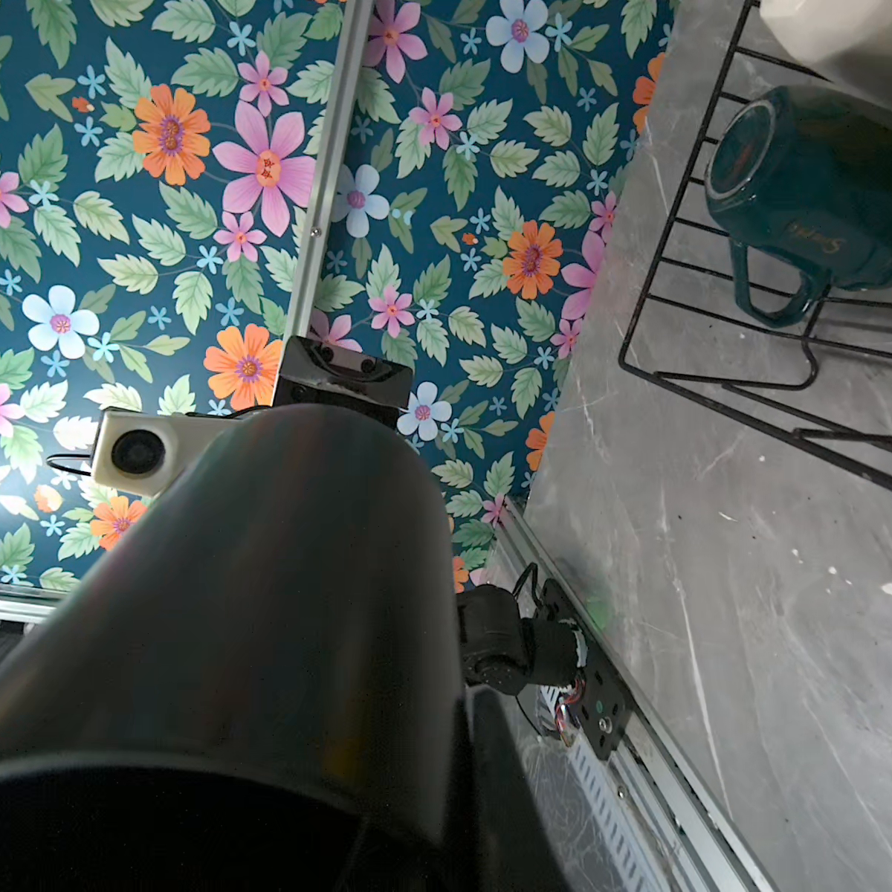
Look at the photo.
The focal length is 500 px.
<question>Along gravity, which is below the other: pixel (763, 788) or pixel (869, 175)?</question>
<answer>pixel (763, 788)</answer>
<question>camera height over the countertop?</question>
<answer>328 mm</answer>
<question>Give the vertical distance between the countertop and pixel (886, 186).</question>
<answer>80 mm</answer>
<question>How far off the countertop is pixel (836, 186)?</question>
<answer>104 mm</answer>
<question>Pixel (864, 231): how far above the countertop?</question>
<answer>76 mm</answer>
